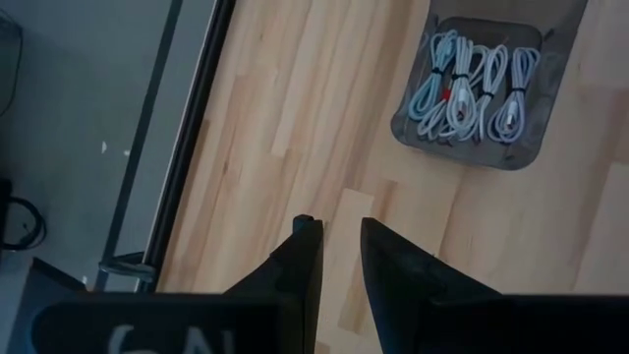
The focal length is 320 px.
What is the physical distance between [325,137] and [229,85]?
0.184m

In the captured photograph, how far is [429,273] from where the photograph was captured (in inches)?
2.66

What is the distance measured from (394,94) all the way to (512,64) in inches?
5.50

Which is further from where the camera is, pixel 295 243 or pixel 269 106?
pixel 269 106

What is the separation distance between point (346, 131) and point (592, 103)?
28.4 cm

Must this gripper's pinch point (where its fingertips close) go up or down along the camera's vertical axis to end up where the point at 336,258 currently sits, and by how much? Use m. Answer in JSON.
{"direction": "down", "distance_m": 0.085}

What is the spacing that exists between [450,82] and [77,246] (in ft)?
7.169

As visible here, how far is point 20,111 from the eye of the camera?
207.3cm

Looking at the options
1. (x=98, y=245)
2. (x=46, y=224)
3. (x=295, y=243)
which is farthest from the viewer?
(x=46, y=224)

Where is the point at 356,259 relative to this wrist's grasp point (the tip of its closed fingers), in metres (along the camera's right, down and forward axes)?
(0.041, 0.084, 0.307)

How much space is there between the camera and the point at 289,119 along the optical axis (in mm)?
464

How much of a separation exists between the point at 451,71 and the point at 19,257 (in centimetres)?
269.4

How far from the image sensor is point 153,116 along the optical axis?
1740mm

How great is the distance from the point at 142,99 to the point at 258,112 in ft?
5.309

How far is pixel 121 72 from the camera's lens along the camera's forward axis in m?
1.837

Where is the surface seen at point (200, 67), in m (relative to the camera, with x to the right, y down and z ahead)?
(-0.185, -0.180, 0.506)

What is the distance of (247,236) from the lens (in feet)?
1.530

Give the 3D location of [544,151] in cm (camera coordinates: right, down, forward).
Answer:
(26.5, -3.3, 36.6)

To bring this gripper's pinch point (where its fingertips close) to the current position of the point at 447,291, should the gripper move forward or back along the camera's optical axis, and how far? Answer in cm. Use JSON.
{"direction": "back", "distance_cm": 4.9}

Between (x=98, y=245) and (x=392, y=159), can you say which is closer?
(x=392, y=159)

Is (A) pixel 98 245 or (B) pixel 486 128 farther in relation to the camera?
(A) pixel 98 245

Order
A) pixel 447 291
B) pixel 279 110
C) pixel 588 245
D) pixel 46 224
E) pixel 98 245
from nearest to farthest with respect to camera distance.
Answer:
pixel 447 291 < pixel 588 245 < pixel 279 110 < pixel 98 245 < pixel 46 224

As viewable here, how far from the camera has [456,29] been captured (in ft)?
1.271

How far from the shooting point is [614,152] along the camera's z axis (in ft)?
1.136

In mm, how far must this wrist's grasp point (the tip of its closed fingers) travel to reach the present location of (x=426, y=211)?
315

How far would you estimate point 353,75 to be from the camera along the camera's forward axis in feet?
1.449

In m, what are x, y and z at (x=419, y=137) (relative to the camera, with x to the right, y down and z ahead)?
(0.130, -0.055, 0.405)
